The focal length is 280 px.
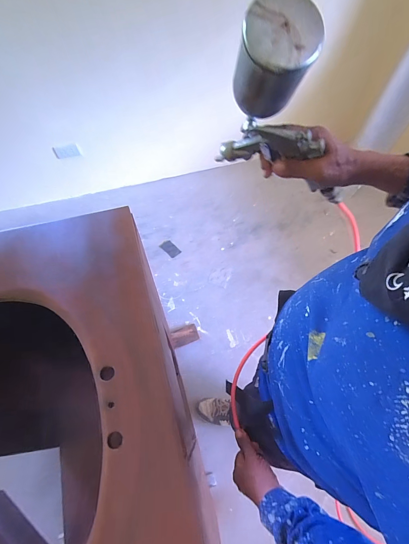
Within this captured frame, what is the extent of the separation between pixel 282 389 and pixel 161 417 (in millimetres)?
219

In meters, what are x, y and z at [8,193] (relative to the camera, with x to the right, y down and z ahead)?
(-1.272, -0.506, 1.825)

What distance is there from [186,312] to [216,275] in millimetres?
290

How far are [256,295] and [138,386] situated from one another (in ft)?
4.104

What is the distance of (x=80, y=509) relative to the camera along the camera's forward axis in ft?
3.252

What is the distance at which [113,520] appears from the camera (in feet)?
1.178

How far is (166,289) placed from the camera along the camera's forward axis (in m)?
1.614

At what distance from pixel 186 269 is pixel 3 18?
1.270m

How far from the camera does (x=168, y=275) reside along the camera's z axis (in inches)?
65.15

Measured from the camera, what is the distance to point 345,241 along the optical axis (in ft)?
6.031

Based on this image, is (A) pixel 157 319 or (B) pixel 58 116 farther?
(B) pixel 58 116

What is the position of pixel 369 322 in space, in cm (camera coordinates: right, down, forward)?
(11.5, 3.6, 19.2)

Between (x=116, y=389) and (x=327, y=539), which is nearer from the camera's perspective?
(x=327, y=539)

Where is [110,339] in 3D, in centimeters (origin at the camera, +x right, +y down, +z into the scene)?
(-16.9, 12.3, 49.3)

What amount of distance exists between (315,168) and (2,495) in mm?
1527

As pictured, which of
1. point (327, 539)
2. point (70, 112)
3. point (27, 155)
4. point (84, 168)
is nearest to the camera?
point (327, 539)

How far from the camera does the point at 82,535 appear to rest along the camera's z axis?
0.969m

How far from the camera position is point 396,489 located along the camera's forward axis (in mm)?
138

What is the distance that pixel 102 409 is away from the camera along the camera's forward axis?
1.398 feet

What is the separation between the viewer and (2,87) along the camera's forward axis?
4.390ft

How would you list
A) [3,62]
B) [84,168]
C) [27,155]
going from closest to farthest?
[3,62]
[27,155]
[84,168]

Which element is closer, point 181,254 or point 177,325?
point 177,325

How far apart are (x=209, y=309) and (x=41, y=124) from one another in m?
1.346
